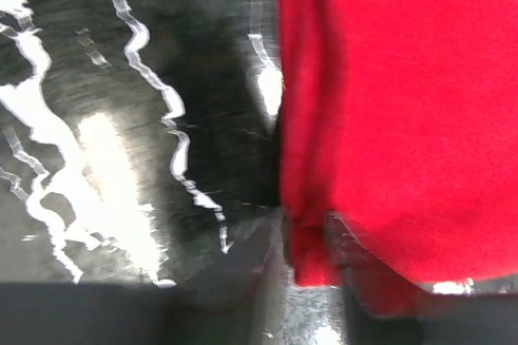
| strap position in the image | no strap in this image |
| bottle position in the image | not in the image |
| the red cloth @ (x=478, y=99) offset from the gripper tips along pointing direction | 32 mm |
